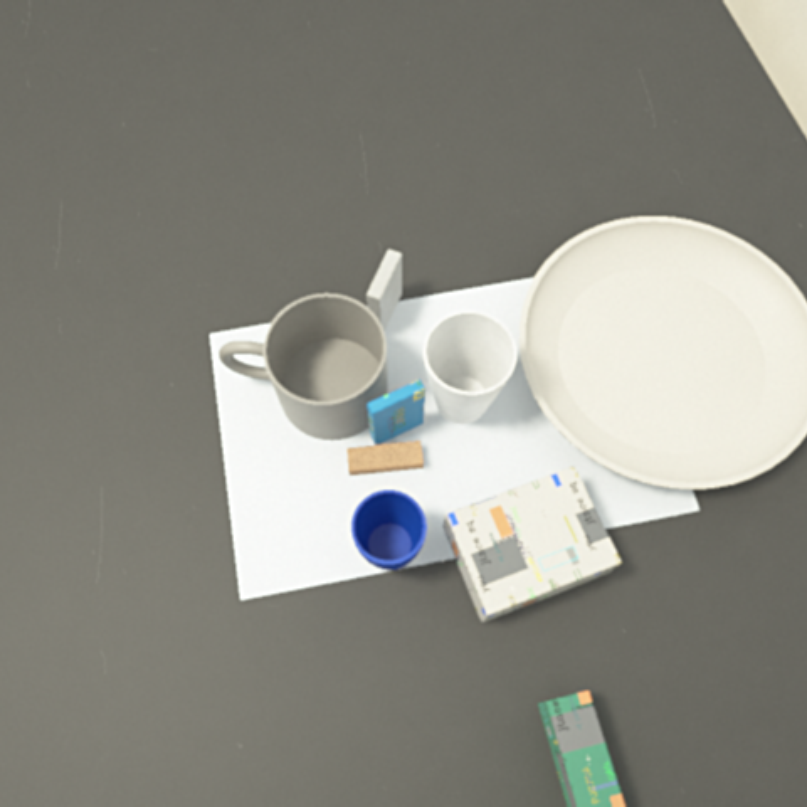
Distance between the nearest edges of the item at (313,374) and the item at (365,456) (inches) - 0.4 in
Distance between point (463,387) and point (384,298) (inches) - 3.5 in
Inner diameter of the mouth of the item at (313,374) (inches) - 3.1 in
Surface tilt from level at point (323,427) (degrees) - 89°
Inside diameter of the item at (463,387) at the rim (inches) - 2.3 in
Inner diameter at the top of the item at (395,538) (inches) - 1.7 in
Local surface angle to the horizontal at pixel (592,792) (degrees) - 0°
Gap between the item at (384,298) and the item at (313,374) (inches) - 0.5 in
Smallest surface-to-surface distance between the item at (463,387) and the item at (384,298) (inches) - 2.1 in
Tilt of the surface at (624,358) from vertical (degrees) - 90°
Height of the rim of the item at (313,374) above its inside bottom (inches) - 2.5 in
